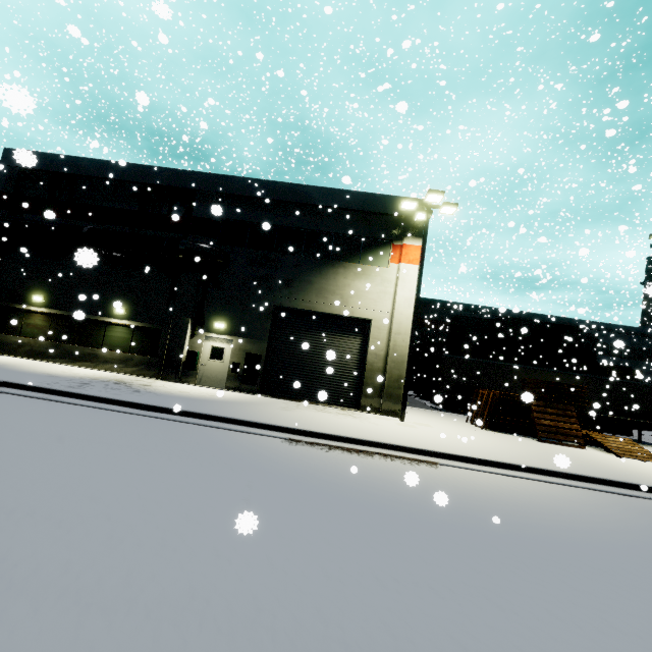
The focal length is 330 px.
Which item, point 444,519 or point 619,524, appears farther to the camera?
point 619,524

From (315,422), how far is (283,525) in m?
6.40

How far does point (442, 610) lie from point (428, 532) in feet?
5.70

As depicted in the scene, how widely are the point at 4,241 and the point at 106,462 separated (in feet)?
61.2

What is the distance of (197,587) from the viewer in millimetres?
3242

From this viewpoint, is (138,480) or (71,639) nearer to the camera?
(71,639)

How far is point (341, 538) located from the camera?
178 inches

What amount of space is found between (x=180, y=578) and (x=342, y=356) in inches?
529

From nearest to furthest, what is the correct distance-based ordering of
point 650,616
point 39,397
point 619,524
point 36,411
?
point 650,616
point 619,524
point 36,411
point 39,397

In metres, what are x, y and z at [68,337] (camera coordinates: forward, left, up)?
(16.94, 13.36, -0.61)

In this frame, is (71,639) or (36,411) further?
(36,411)

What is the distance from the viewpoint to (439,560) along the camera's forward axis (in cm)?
434

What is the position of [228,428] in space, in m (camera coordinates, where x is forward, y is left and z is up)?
(9.33, 2.78, -2.93)

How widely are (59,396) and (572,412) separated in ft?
65.6

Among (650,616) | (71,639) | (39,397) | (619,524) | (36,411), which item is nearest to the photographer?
(71,639)

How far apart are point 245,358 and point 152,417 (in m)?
6.90

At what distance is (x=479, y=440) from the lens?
40.0 ft

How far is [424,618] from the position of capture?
3271 millimetres

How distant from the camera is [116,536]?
151 inches

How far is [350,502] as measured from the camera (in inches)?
225

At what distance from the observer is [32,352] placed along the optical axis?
55.1 ft

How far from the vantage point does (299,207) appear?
56.1 ft

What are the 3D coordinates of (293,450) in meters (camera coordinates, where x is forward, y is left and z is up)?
(8.30, 0.82, -3.18)
